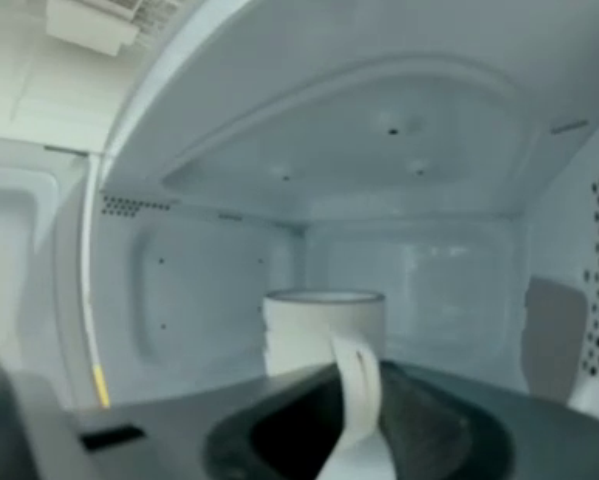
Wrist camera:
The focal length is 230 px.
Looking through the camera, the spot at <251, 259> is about 30.1 cm away.
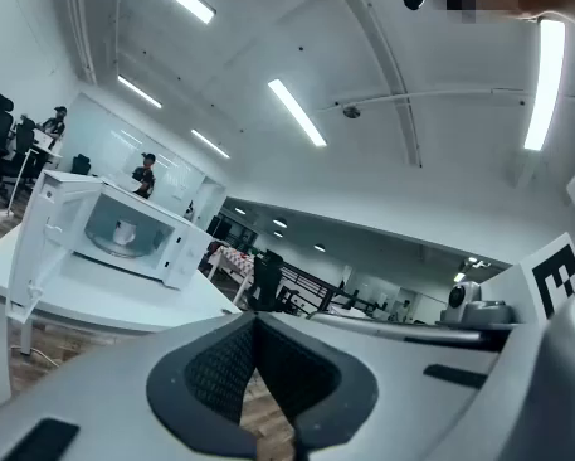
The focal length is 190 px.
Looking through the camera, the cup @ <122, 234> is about 54.5 cm away.
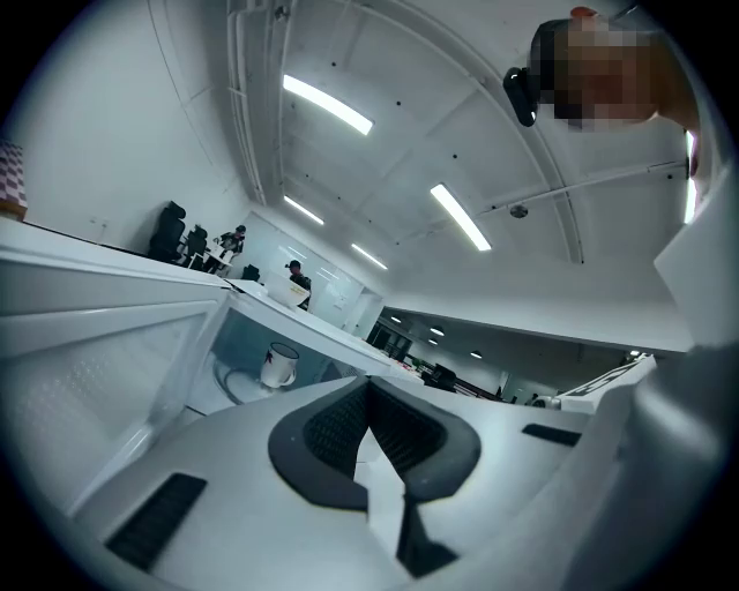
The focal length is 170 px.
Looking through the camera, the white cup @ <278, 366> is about 35.5 cm away.
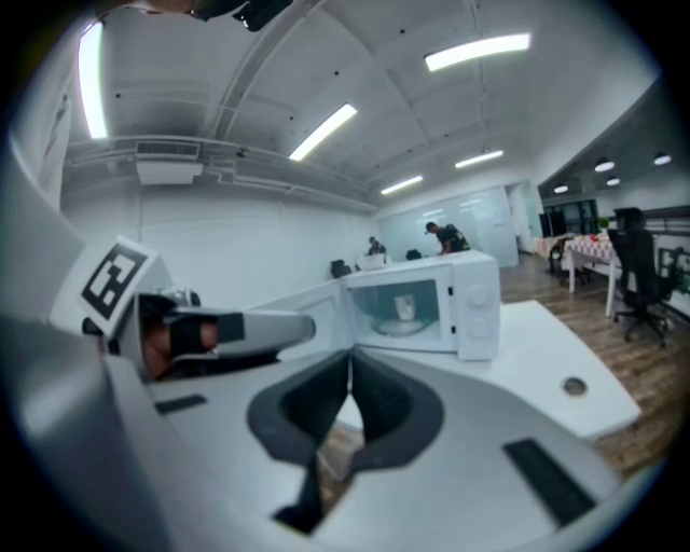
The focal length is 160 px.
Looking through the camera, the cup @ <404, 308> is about 53.6 cm away.
